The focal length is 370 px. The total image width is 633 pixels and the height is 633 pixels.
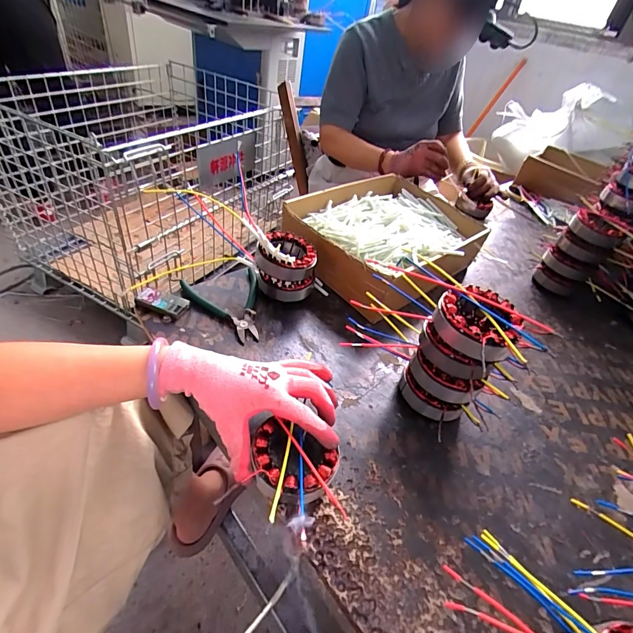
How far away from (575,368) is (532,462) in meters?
0.223

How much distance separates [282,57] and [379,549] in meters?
2.008

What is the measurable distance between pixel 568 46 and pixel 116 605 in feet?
7.157

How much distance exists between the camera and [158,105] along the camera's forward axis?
1.600 m

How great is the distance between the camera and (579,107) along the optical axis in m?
1.185

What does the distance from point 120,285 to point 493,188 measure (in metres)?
1.014

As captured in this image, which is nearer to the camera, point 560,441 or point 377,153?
point 560,441

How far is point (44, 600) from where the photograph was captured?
13.10 inches

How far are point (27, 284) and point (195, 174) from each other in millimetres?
742

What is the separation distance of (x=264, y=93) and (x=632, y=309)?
4.144 ft

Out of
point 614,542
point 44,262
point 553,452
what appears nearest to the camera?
point 614,542

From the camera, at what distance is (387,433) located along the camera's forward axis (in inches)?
17.07

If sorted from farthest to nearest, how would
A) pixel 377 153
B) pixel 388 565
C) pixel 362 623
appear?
pixel 377 153
pixel 388 565
pixel 362 623

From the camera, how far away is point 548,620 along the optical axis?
1.060 ft

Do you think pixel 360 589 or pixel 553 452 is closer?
pixel 360 589

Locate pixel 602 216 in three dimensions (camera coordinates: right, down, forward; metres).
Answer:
(0.505, -0.177, 0.652)

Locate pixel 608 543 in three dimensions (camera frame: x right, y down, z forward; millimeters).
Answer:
(300, 234, 380)

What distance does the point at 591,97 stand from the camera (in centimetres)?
119.6

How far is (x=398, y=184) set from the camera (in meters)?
0.759

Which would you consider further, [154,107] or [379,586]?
[154,107]

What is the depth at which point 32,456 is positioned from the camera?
336 millimetres

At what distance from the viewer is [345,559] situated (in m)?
0.333

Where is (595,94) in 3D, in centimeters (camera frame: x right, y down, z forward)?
(90.8, -72.3, 120.4)
